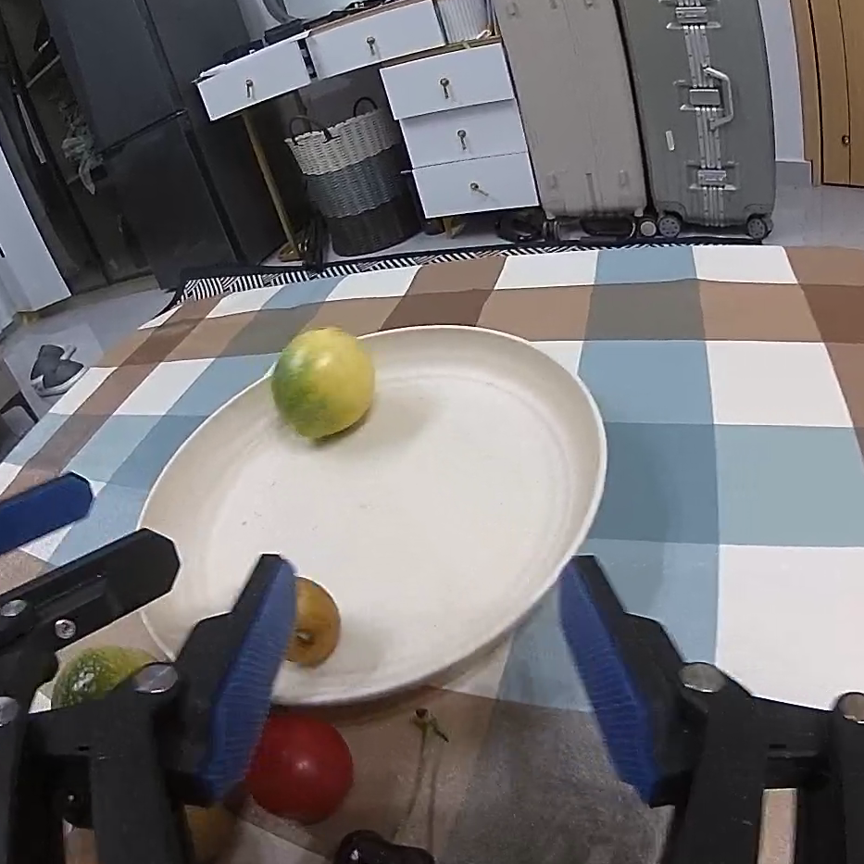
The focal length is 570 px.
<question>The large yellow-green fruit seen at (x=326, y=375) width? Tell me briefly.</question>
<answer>Something like 0.048 meters.</answer>
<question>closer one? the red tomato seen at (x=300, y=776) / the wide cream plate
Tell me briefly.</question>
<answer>The red tomato is nearer the lens.</answer>
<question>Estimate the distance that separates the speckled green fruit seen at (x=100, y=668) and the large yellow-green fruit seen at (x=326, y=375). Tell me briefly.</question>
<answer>It comes to 0.154 meters.</answer>
